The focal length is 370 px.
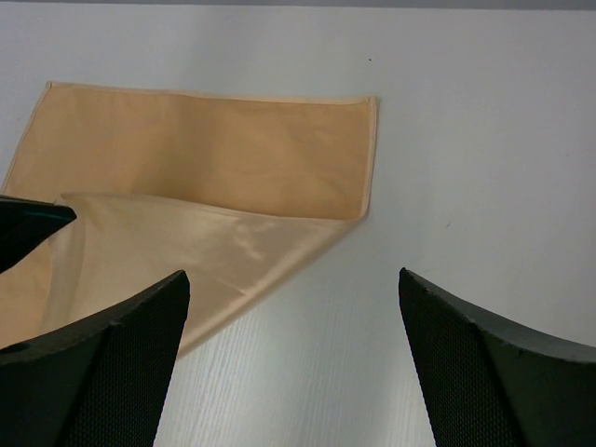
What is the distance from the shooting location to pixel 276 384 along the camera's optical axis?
35.8 cm

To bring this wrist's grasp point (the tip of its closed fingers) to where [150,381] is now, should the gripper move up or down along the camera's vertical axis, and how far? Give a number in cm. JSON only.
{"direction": "down", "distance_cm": 2.6}

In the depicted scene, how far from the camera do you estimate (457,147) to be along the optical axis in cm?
38.4

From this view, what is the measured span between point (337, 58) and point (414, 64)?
0.092m

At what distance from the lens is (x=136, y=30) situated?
0.518 metres

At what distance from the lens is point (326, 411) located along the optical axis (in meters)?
0.343

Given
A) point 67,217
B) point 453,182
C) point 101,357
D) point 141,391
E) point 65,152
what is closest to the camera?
point 101,357

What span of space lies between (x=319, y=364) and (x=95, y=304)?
0.876ft

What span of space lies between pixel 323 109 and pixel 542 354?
39.3 centimetres

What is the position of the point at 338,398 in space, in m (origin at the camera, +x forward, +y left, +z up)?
(0.344, -0.040, -0.165)

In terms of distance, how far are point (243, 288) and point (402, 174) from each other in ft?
0.686

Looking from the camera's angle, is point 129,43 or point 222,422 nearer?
point 222,422

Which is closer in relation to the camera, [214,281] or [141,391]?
[141,391]

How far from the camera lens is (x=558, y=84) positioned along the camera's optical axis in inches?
14.96

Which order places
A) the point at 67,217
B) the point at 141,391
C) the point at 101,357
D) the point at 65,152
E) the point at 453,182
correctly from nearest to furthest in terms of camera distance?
the point at 101,357 < the point at 141,391 < the point at 67,217 < the point at 453,182 < the point at 65,152

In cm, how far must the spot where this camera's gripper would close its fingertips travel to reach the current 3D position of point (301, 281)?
23.5

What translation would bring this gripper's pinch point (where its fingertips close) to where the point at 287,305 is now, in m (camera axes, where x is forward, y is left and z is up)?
(0.227, 0.007, -0.063)

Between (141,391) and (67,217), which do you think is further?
(67,217)

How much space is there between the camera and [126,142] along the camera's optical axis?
0.471 meters

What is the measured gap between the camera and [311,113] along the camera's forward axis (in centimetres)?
42.7

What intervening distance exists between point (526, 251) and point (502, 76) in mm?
194

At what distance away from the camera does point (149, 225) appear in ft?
1.416

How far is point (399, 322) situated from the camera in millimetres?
351

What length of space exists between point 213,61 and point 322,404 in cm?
42.9

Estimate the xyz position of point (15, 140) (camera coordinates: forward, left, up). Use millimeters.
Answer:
(509, 397, 119)

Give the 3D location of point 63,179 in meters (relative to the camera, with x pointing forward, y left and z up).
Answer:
(0.475, 0.307, 0.060)

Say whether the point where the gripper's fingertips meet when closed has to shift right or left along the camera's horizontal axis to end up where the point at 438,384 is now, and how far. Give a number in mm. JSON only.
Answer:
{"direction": "right", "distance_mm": 44}
